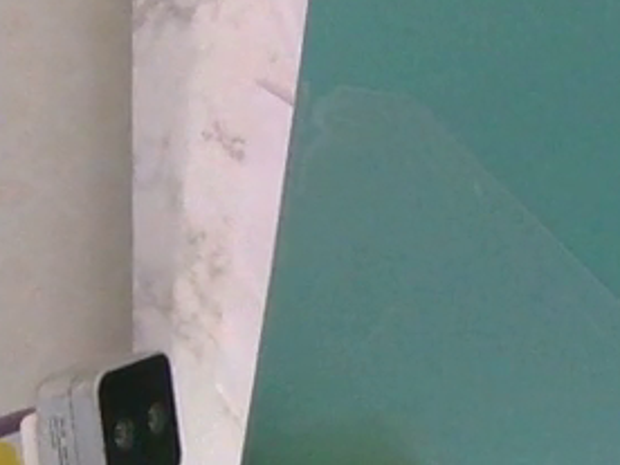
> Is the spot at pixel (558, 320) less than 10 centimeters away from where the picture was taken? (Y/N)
N
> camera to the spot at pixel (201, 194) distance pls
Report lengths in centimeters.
61.6 centimeters, roughly.
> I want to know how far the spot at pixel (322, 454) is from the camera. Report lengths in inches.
It's roughly 11.5 inches from the lens.
